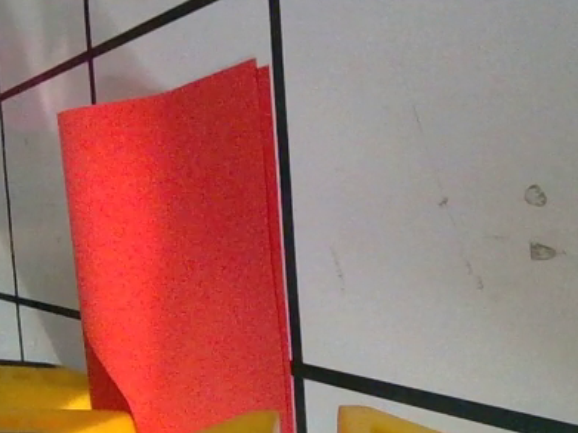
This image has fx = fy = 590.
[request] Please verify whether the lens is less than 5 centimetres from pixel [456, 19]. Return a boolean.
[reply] false
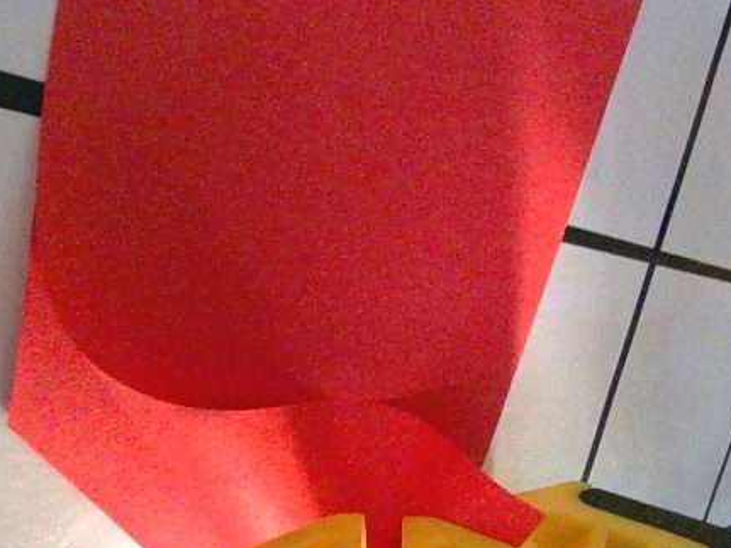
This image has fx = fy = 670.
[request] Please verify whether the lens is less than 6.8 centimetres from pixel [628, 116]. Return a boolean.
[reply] false
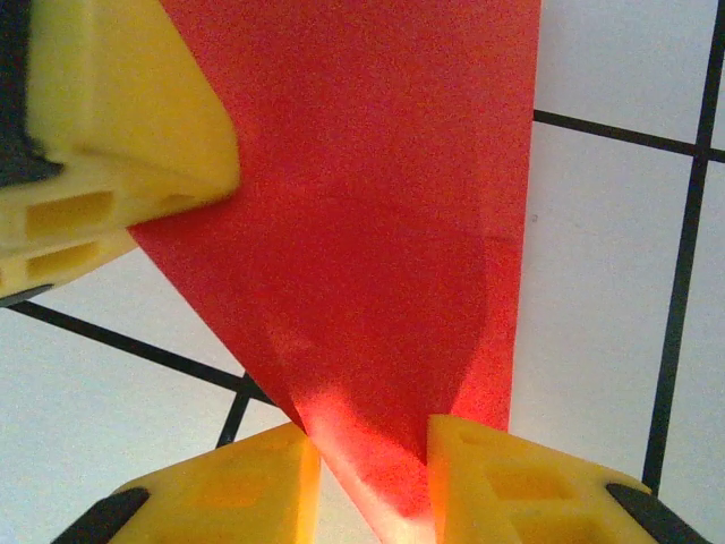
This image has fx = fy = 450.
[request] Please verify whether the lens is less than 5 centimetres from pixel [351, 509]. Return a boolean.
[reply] false
